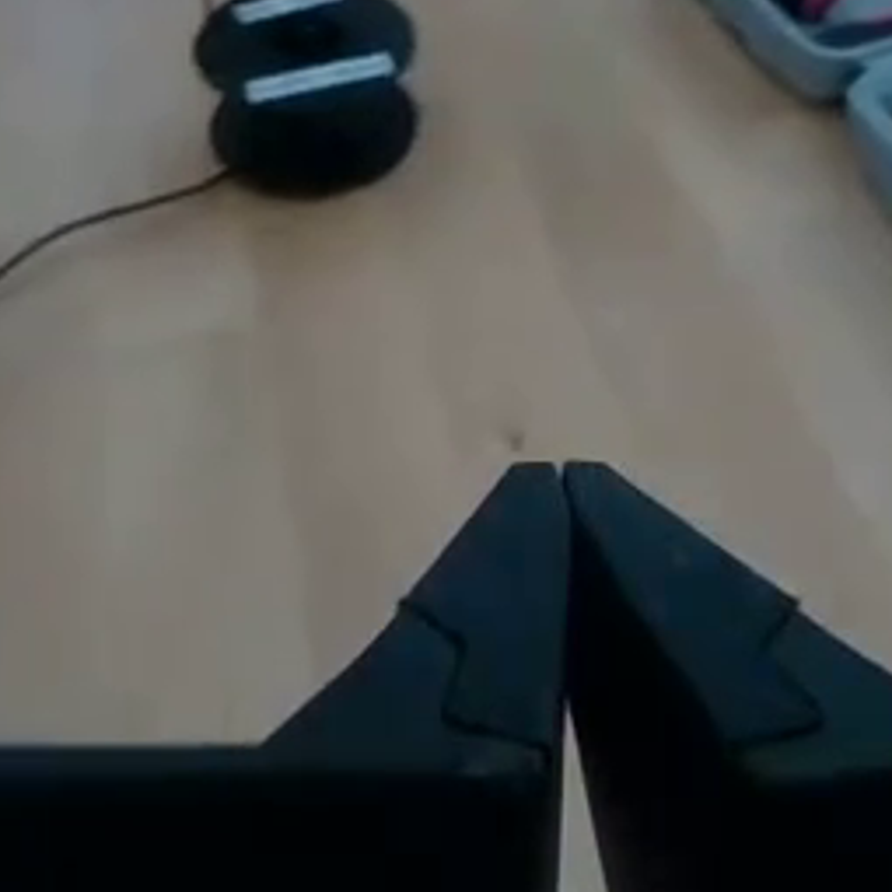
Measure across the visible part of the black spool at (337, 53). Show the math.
Real span ≈ 6.5 cm
Edges: (197, 60), (414, 50)
Span in pixels = √((414 - 197)² + (60 - 50)²) = 217 px
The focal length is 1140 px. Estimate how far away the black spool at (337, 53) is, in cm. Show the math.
Distance = focal length × real span / span in pixels = 1140 × 6.5 / 217 = 34.1 cm
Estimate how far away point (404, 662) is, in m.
0.066
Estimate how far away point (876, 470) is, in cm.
27.5
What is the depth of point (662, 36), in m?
0.391
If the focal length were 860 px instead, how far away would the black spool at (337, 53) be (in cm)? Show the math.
Distance = focal length × real span / span in pixels = 860 × 6.5 / 217 = 25.8 cm
